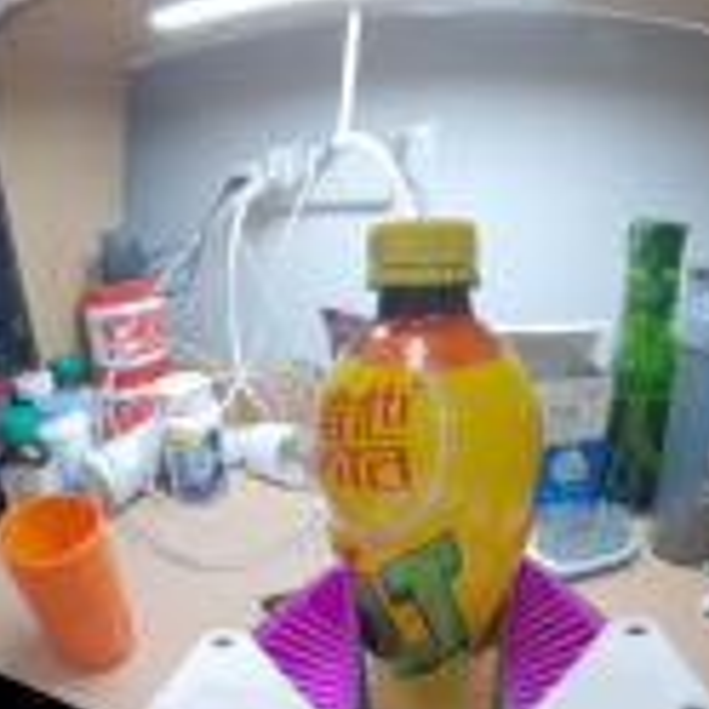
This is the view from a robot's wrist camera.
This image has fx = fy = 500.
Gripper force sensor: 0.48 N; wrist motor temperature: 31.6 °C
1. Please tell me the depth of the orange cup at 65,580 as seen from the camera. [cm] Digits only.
20.6
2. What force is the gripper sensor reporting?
The gripper force sensor is reporting 0.48 N.
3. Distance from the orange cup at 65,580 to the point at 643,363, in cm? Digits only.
42.3
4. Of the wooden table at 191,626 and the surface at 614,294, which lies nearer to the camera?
wooden table at 191,626
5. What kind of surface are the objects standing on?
A light wood-coloured desk
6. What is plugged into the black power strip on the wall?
The power strip is white, not black; cables are plugged into it.
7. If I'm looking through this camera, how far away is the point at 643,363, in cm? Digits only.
35.0
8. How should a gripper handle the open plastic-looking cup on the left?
Grip it gently around the sides and keep it upright so that it isn't squashed or tipped over.
